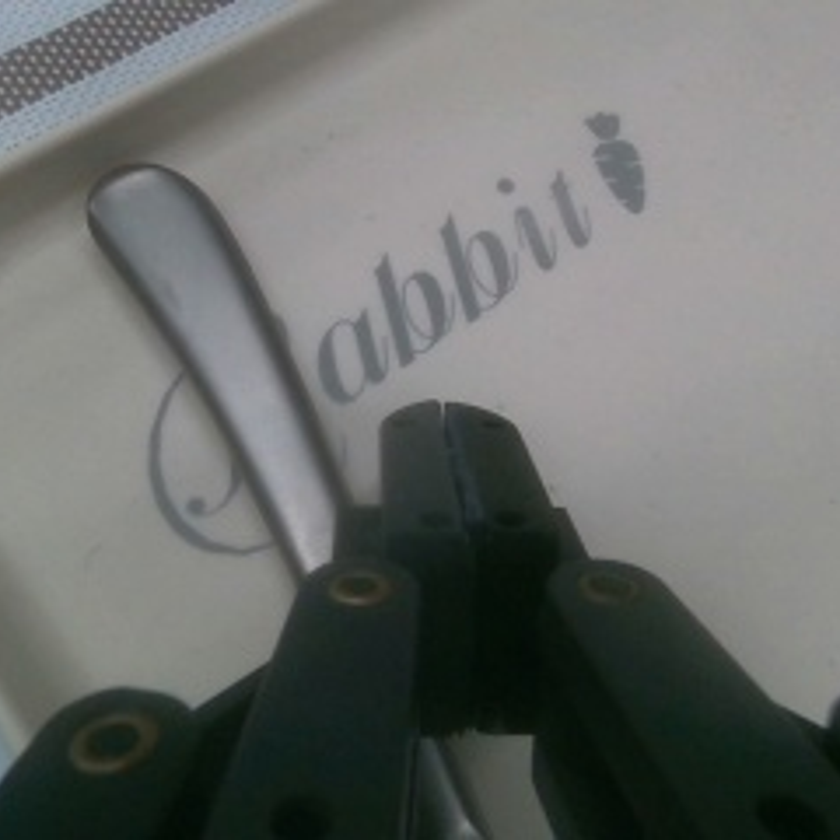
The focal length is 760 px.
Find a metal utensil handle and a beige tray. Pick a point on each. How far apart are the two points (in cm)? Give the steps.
Metal utensil handle: at (159, 229), depth ≈ 11.8 cm
Beige tray: at (785, 358), depth ≈ 12.8 cm
Gap in the image plane ≈ 10.5 cm
Depth gap = 12.8 − 11.8 = 1.0 cm
Distance = √(gap in the image plane² + depth gap²) = √(10.5² + 1.0²) = 10.5 cm
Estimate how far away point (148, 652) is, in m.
0.106
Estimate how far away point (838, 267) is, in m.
0.133
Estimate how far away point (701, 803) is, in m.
0.048
